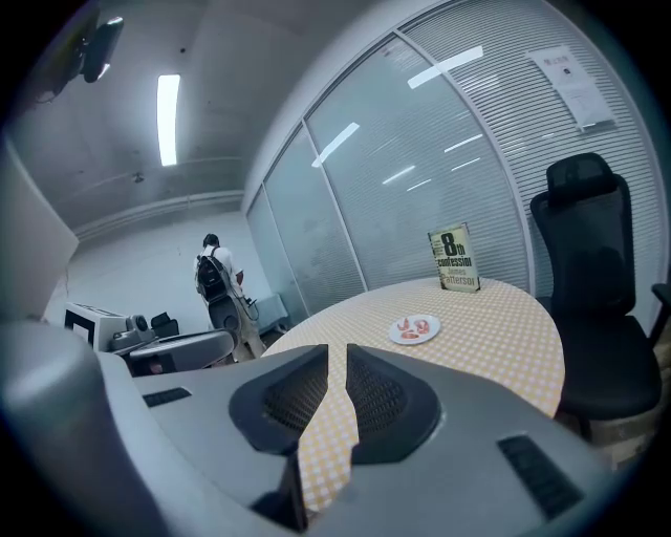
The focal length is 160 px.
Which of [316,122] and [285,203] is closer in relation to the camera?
[316,122]

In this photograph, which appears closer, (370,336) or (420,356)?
(420,356)

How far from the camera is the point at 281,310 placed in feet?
8.515

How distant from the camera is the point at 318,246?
156.2cm

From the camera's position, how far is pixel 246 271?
8.870 feet

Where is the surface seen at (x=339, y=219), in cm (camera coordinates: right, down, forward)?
(1.6, -38.9, 128.4)

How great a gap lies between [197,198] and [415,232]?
3.060 metres

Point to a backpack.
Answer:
(215,278)

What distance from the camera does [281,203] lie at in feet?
5.929

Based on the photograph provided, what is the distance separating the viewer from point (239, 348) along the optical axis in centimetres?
146.2

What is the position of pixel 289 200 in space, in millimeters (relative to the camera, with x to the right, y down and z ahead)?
(-532, -740, 1670)

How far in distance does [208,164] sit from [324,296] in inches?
104.70

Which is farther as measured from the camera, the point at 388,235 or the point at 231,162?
the point at 231,162

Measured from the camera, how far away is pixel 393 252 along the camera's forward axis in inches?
41.21

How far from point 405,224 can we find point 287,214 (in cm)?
136.0

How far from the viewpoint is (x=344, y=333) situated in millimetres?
589

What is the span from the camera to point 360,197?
43.13 inches

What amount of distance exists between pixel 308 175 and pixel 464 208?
129.4 centimetres
